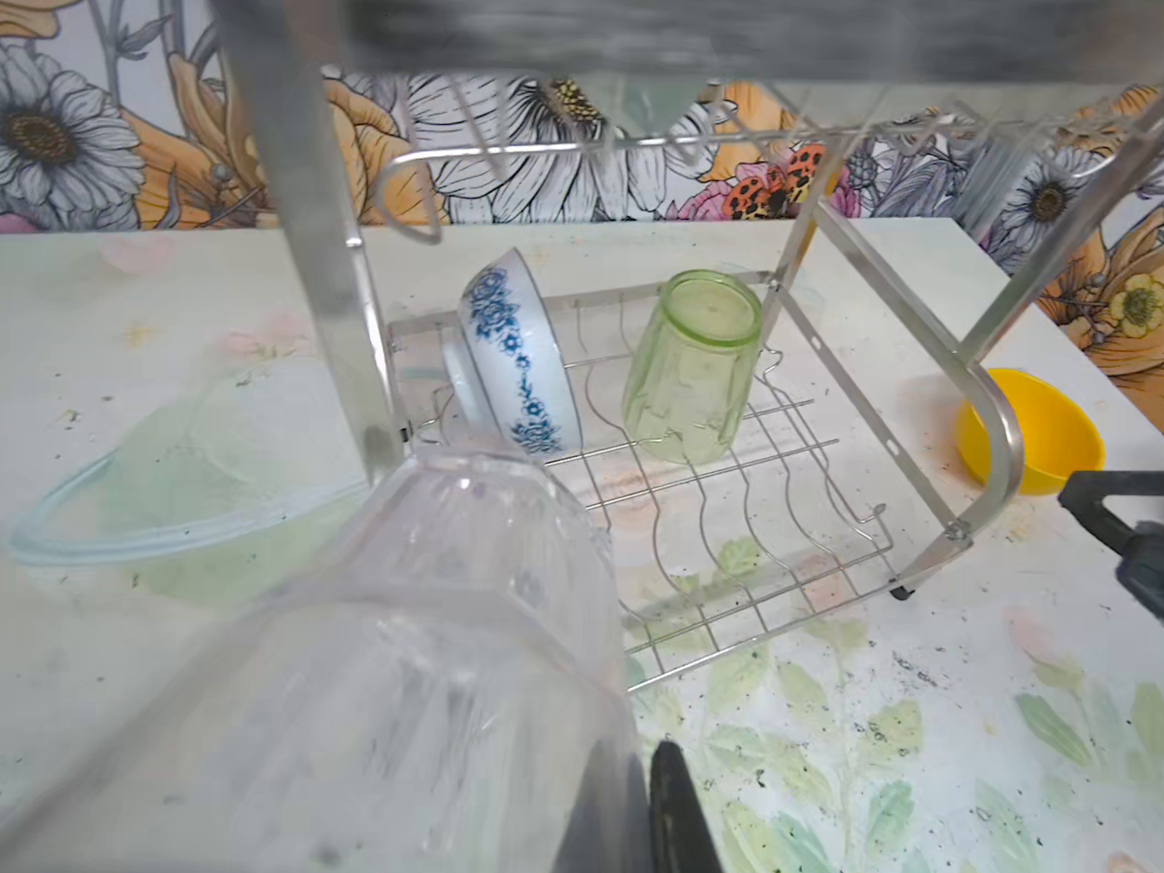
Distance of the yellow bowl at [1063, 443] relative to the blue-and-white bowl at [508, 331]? The distance of the blue-and-white bowl at [508, 331] from the yellow bowl at [1063, 443] is about 0.468 m.
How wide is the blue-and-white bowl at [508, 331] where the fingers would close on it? The real width of the blue-and-white bowl at [508, 331] is roughly 0.045 m.
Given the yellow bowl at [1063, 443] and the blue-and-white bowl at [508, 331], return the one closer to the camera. Out of the yellow bowl at [1063, 443] and the blue-and-white bowl at [508, 331], closest to the camera is the blue-and-white bowl.
